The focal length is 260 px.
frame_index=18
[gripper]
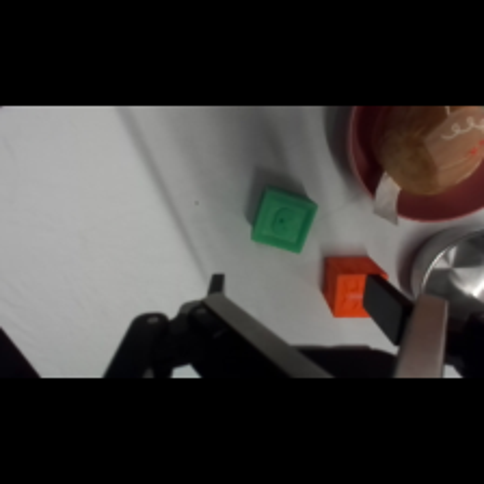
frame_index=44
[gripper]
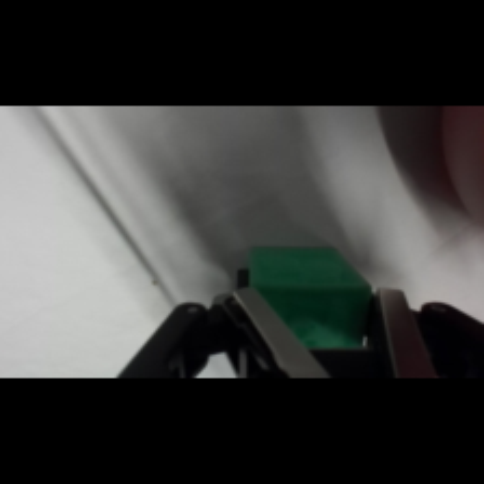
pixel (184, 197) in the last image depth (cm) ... 15.9
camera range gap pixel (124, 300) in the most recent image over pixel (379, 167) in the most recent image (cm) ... 3.6
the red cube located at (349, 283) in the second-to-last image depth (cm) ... 29.2
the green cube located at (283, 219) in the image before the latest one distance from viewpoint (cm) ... 27.6
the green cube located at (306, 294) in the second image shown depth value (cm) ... 11.7
